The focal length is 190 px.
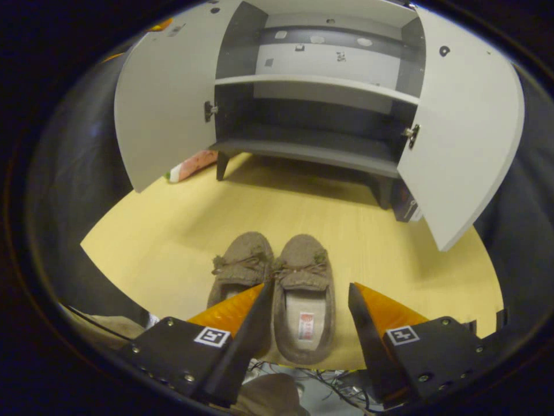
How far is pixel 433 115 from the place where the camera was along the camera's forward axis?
7.59 inches

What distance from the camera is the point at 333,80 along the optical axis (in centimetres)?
26.7

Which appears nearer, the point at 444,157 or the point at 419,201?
the point at 444,157

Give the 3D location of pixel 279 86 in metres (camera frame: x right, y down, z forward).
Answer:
(-0.014, -0.505, 0.553)

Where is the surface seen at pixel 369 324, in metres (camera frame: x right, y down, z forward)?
(0.049, 0.076, 0.076)

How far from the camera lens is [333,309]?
0.18m

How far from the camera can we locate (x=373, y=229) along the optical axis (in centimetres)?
36.2

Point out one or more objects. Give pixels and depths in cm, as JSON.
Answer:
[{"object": "white shoe cabinet", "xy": [313, 86], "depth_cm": 52.4}]

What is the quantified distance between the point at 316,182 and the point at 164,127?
0.42 metres

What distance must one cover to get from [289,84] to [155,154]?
1.786 ft

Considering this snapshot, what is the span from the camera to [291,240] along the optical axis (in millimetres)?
272

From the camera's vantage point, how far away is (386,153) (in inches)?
16.70

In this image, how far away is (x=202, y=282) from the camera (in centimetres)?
27.3

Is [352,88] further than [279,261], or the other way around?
[352,88]

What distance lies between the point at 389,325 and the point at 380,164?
388mm

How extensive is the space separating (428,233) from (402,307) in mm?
387

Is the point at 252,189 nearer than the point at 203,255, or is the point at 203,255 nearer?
the point at 203,255

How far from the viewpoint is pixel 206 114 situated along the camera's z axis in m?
0.37
